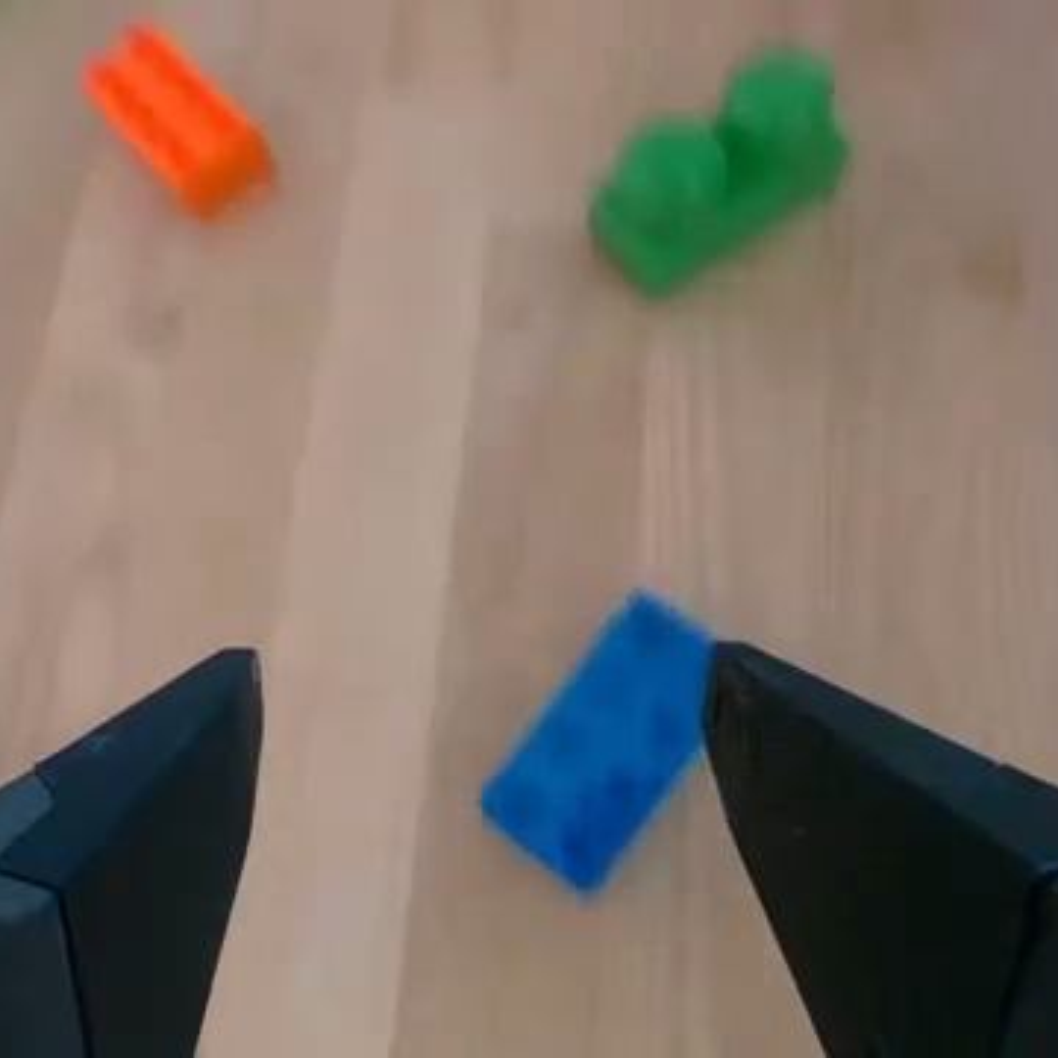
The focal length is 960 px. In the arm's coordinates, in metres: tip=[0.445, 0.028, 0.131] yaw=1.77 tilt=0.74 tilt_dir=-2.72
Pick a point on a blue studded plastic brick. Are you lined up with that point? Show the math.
Blue studded plastic brick: at (574, 794)
Where the gripper would land if lowered vertically: (546, 803)
Gap right in the picture ≈ 0.006 m
Gap up in the picture ≈ 0.002 m
Picture right, in the arm's axes = (cos(yaw), sin(yaw)) = (cos(1.77), sin(1.77)) = (-0.198, 0.980)
Picture up, in the arm's axes = (-sin(yaw), cos(yaw)) = (-0.980, -0.198)
Move = gap right * picture right + gap up * picture up = 0.006 * (-0.198, 0.980) + 0.002 * (-0.980, -0.198) = (-0.003, 0.005) m
Target = tip + move = (0.445, 0.028) + (-0.003, 0.005) = (0.442, 0.033) m
Distance to move = sqrt((-0.003)^2 + 0.005^2) = 0.006 m
Lined up (within 0.02 m)? 0.006 < 0.02, so yes
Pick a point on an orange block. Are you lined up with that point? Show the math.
Orange block: at (189, 130)
Where the gripper would land if lowered vertically: (546, 803)
Gap right in the picture ≈ -0.097 m
Gap up in the picture ≈ 0.202 m
Picture right, in the arm's axes = (cos(yaw), sin(yaw)) = (cos(1.77), sin(1.77)) = (-0.198, 0.980)
Picture up, in the arm's axes = (-sin(yaw), cos(yaw)) = (-0.980, -0.198)
Move = gap right * picture right + gap up * picture up = -0.097 * (-0.198, 0.980) + 0.202 * (-0.980, -0.198) = (-0.179, -0.135) m
Target = tip + move = (0.445, 0.028) + (-0.179, -0.135) = (0.266, -0.107) m
Distance to move = sqrt((-0.179)^2 + (-0.135)^2) = 0.224 m
Lined up (within 0.02 m)? 0.224 >= 0.02, so no
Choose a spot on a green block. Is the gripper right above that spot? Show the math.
Green block: at (712, 177)
Where the gripper would land if lowered vertically: (546, 803)
Gap right in the picture ≈ 0.051 m
Gap up in the picture ≈ 0.148 m
Picture right, in the arm's axes = (cos(yaw), sin(yaw)) = (cos(1.77), sin(1.77)) = (-0.198, 0.980)
Picture up, in the arm's axes = (-sin(yaw), cos(yaw)) = (-0.980, -0.198)
Move = gap right * picture right + gap up * picture up = 0.051 * (-0.198, 0.980) + 0.148 * (-0.980, -0.198) = (-0.155, 0.021) m
Target = tip + move = (0.445, 0.028) + (-0.155, 0.021) = (0.290, 0.049) m
Distance to move = sqrt((-0.155)^2 + 0.021^2) = 0.156 m
Lined up (within 0.02 m)? 0.156 >= 0.02, so no
